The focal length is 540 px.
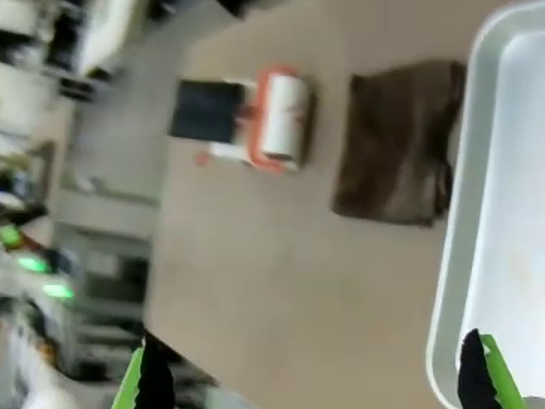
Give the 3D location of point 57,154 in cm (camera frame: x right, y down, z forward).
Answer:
(-89.8, -20.4, 215.8)

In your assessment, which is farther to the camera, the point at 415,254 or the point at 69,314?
the point at 69,314

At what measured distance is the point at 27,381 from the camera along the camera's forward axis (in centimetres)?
248.8

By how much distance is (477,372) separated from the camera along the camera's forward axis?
4.68 inches

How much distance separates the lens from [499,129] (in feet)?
1.501

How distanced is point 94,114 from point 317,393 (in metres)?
4.885

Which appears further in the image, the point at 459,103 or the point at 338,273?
the point at 338,273

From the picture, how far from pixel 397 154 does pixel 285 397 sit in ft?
1.113

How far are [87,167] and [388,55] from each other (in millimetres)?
4702

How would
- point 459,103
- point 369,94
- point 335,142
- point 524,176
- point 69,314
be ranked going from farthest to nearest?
point 69,314, point 335,142, point 369,94, point 459,103, point 524,176

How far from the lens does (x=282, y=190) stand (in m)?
0.740

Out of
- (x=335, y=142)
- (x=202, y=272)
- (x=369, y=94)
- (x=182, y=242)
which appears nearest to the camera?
(x=369, y=94)

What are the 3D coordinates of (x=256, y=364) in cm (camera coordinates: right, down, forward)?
(-2.4, 22.1, 73.3)

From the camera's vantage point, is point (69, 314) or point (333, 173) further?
point (69, 314)

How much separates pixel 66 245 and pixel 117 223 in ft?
4.540

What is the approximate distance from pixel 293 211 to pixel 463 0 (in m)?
0.342

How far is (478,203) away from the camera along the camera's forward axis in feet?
1.509

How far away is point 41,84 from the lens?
17.371 feet

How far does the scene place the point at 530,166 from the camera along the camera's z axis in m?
0.427

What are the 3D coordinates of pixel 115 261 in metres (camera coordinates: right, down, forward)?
(-0.685, 0.252, 2.316)

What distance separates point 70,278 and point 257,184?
1659mm

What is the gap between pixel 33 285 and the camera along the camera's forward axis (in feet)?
6.990

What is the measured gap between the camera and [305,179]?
0.700 m
